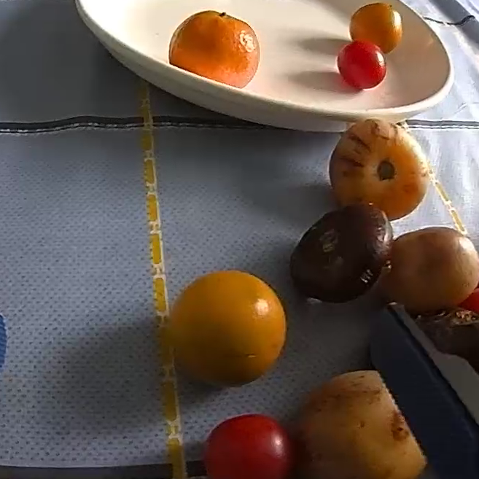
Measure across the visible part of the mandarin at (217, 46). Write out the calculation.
Real size: about 4.5 cm
Endpoints: (175, 31), (258, 61)
Apparent size = sqrt((258 - 175)^2 + (61 - 31)^2) = 88 px
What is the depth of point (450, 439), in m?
0.063
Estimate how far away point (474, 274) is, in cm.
14.4
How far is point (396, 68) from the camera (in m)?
0.286
